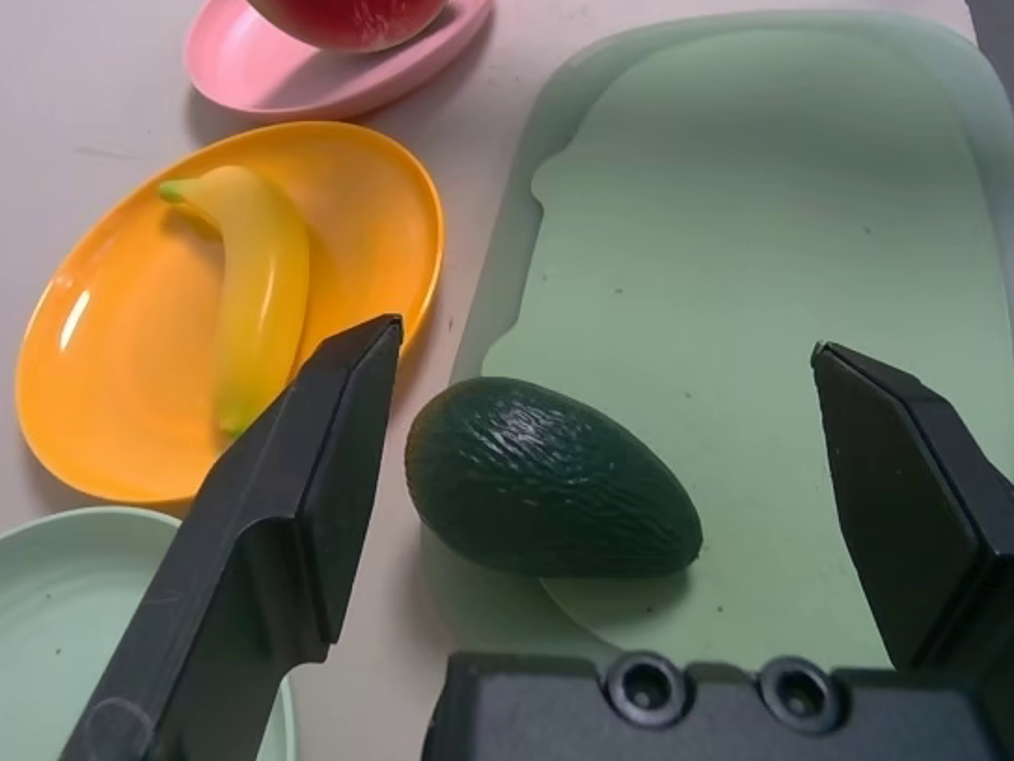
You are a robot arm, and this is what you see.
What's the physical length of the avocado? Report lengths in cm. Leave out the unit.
9.0

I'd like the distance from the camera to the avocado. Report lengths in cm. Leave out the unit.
20.0

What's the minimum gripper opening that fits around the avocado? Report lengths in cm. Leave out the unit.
5.2

